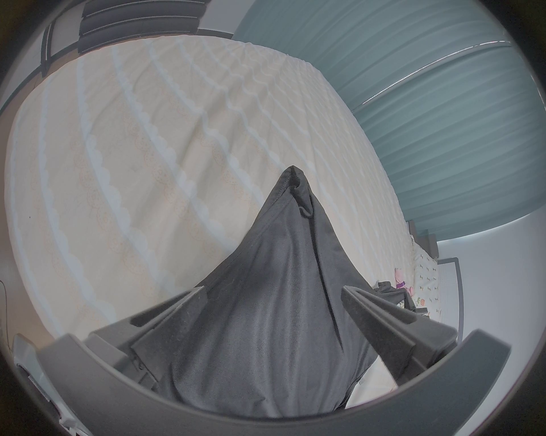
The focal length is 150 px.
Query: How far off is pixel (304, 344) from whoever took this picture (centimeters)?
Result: I'd say 18.9 cm.
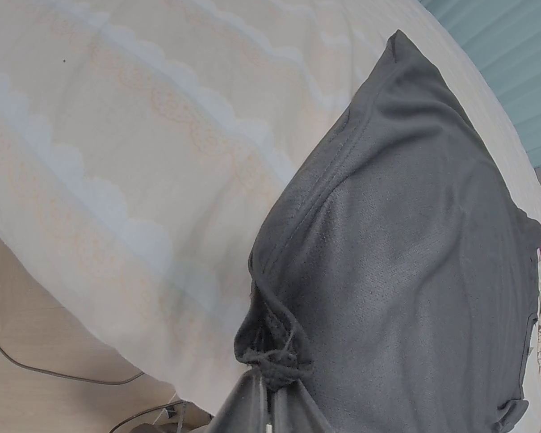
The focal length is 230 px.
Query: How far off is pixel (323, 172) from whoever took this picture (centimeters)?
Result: I'd say 13.1 cm.
